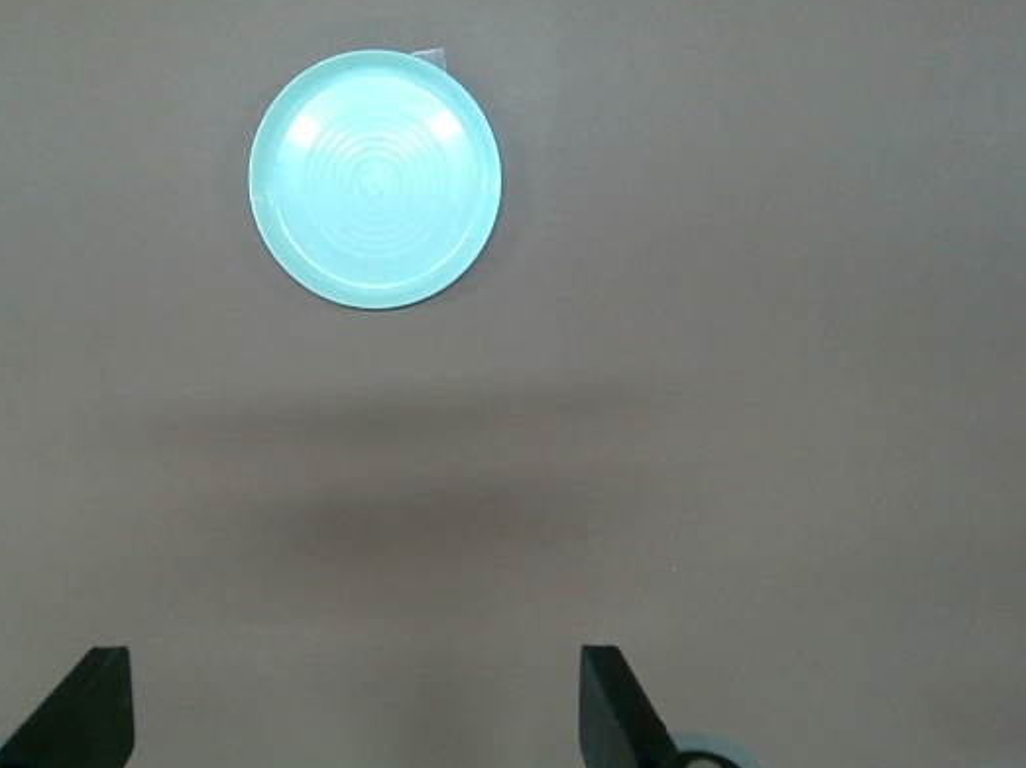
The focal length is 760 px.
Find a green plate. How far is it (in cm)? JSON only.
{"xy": [376, 179], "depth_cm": 56.8}
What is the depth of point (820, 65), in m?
0.551
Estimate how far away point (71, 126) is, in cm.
56.4
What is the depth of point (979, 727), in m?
0.649
